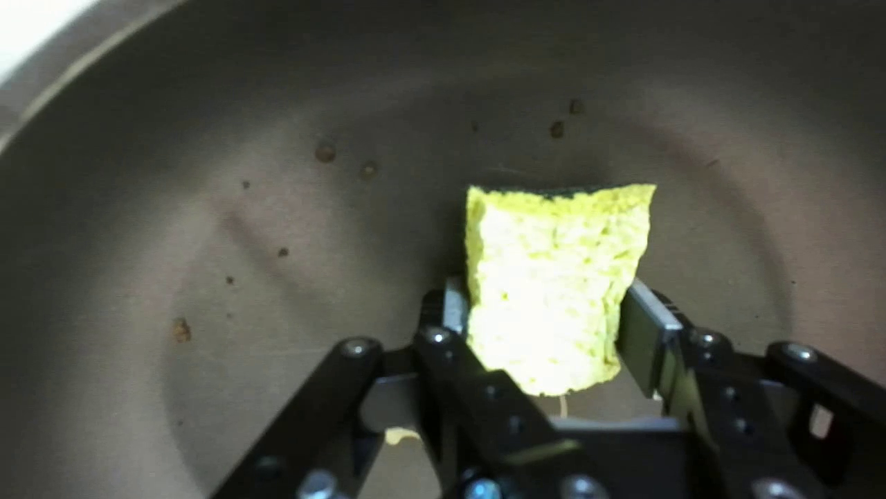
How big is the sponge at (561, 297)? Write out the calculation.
True size: about 6.0 cm
Edges: (559, 194), (563, 395)
Apparent size = sqrt((563 - 559)^2 + (395 - 194)^2) = 201 px
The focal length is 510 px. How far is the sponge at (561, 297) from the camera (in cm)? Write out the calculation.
Distance from the camera = focal length * true size / apparent size = 510 * 6.0 / 201 = 15.2 cm
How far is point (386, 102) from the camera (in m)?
0.143
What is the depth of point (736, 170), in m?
0.157
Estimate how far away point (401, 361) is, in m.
0.123
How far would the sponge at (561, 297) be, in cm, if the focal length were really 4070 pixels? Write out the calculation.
Distance from the camera = focal length * true size / apparent size = 4070 * 6.0 / 201 = 121.5 cm
